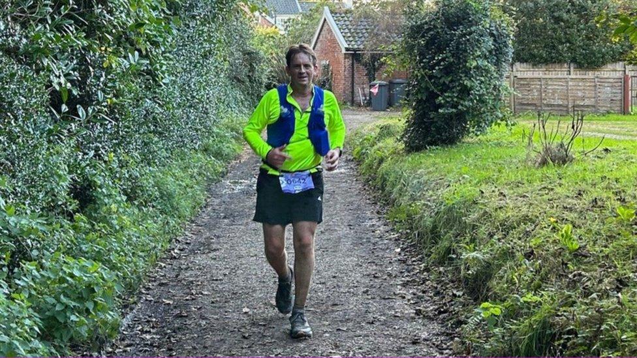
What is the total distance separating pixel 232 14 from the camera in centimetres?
1709

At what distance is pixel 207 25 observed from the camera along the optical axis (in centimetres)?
1529

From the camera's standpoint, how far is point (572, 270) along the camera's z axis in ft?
18.6

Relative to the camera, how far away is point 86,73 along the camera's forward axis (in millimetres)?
8031

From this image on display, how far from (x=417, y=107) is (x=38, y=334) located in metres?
10.4

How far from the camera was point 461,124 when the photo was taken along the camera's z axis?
1459 cm

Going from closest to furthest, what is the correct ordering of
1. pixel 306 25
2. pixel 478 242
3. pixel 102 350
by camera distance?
1. pixel 102 350
2. pixel 478 242
3. pixel 306 25

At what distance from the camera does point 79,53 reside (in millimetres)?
7797

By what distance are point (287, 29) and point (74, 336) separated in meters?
55.4

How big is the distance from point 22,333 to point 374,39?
34.8 metres

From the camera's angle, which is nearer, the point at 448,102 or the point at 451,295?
the point at 451,295

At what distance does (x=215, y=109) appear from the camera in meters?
18.8

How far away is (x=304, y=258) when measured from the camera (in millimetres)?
6098

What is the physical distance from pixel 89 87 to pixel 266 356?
12.1ft

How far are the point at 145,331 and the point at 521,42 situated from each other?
27904 mm

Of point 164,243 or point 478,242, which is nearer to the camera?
point 478,242

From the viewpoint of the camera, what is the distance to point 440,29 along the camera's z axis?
1448 cm

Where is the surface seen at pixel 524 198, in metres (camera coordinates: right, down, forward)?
(2.05, 0.19, 8.20)

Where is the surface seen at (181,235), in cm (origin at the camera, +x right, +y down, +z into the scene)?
(-168, 70, 1015)

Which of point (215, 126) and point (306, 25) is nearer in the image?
point (215, 126)

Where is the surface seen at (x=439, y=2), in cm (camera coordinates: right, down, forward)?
(218, -317, 1485)

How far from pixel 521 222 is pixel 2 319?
4465 mm

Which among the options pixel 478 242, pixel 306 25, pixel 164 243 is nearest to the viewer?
pixel 478 242
